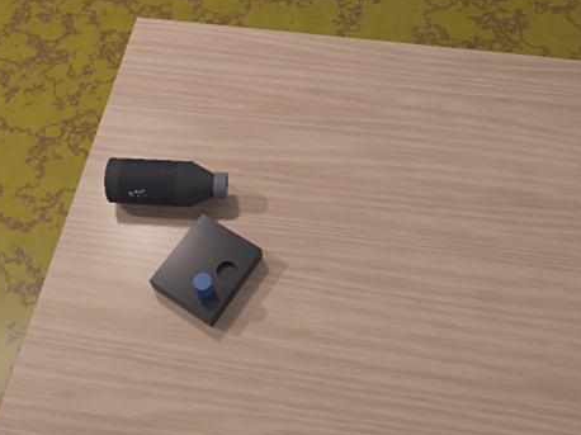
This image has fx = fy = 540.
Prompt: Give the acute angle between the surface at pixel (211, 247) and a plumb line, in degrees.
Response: roughly 90 deg

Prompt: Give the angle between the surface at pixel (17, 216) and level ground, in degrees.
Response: roughly 0 deg

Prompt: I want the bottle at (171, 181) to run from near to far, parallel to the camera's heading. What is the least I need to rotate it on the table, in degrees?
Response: roughly 88 deg

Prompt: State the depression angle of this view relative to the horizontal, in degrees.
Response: roughly 62 deg

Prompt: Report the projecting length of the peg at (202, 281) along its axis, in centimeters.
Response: roughly 2.3 cm

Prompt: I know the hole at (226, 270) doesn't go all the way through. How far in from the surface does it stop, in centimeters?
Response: roughly 0.7 cm

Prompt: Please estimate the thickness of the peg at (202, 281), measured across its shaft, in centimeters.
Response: roughly 1.8 cm

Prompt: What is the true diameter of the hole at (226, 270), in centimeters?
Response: roughly 2.2 cm

